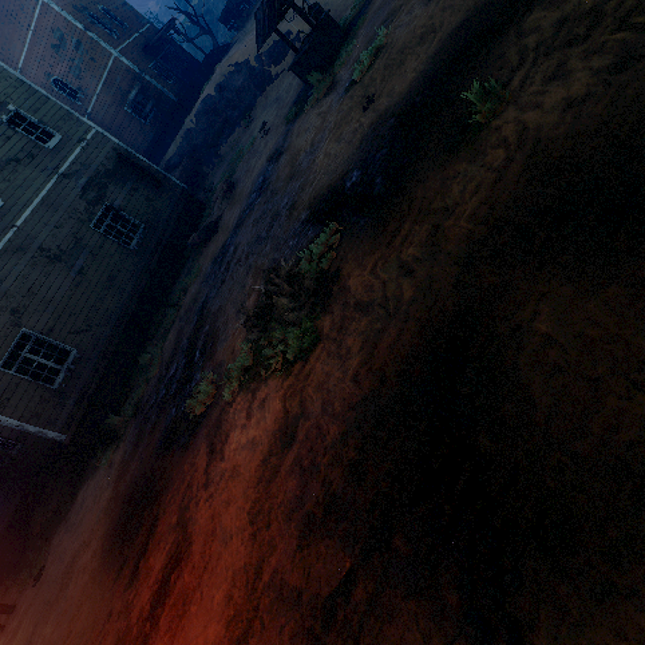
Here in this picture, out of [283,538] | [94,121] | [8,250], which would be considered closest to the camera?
[283,538]

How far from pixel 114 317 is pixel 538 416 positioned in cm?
1505

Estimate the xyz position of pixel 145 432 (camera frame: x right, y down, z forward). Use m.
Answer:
(-4.11, 2.60, 10.10)

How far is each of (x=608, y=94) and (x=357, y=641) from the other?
466cm

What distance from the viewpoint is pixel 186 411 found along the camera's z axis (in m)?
8.44

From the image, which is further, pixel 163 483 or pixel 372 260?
pixel 163 483

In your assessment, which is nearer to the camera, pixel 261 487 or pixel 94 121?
pixel 261 487

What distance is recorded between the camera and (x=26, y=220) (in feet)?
48.0

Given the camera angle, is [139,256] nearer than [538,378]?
No

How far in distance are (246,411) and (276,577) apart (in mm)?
2617

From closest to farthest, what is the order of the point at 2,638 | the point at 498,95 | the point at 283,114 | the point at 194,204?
the point at 498,95 < the point at 2,638 < the point at 283,114 < the point at 194,204

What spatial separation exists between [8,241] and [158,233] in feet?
16.6

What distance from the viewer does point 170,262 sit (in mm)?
17676

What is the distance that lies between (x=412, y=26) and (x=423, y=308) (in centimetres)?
697

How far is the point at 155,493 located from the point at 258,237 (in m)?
5.91

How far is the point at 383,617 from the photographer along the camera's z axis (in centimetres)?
288

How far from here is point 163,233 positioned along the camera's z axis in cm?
1794

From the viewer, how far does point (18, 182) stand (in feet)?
49.3

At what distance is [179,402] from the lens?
29.7ft

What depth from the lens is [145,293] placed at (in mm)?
16348

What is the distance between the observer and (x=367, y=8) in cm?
1270

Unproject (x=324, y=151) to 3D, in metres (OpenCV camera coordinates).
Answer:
(0.06, -3.52, 9.04)

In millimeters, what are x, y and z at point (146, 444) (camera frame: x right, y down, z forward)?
(-3865, 2727, 9561)
